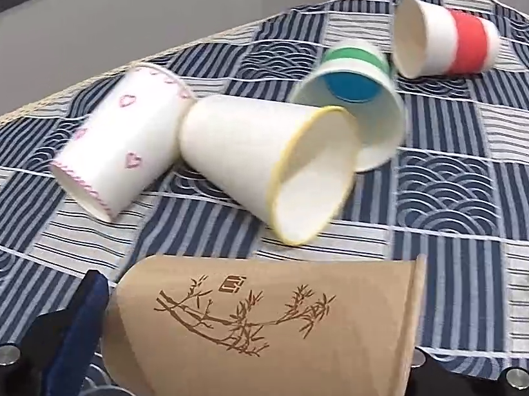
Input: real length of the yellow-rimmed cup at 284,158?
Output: 4.0 inches
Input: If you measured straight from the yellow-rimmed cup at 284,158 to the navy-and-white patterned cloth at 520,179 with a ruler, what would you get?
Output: 7.5 inches
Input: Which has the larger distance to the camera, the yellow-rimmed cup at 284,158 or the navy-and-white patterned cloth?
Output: the navy-and-white patterned cloth
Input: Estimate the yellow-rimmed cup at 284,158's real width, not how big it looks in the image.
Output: 2.4 inches
